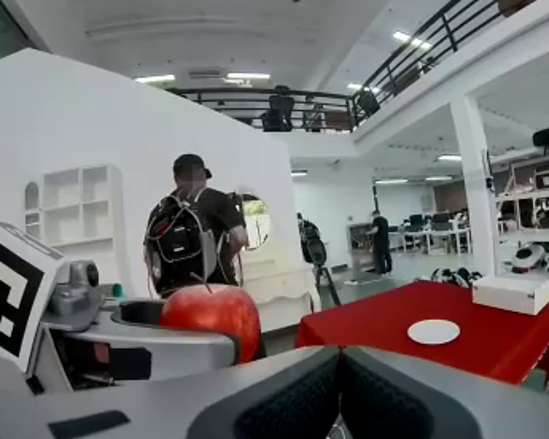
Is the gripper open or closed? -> It looks closed.
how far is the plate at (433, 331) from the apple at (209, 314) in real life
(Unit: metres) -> roughly 0.7 metres
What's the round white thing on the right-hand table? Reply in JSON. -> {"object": "plate"}
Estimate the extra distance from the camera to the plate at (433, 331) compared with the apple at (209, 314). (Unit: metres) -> roughly 0.4 metres
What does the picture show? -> A gripper camera's view of a large, bright indoor workspace with a red apple close by, a white plate on a red-covered table, and people in dark clothes in the background.
